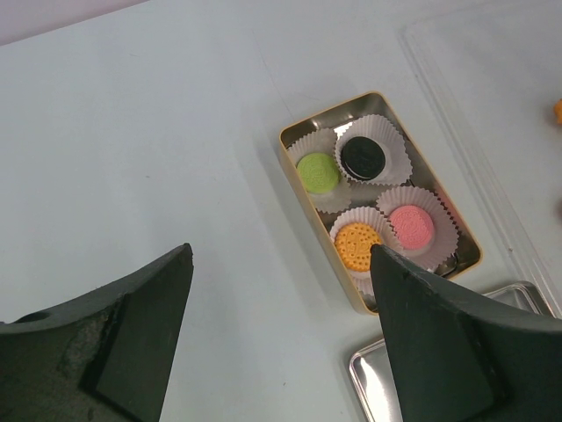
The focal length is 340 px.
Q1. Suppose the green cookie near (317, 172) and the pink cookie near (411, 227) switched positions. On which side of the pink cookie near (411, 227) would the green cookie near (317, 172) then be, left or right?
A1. Right.

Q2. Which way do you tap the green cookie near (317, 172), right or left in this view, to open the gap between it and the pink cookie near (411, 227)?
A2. Left.

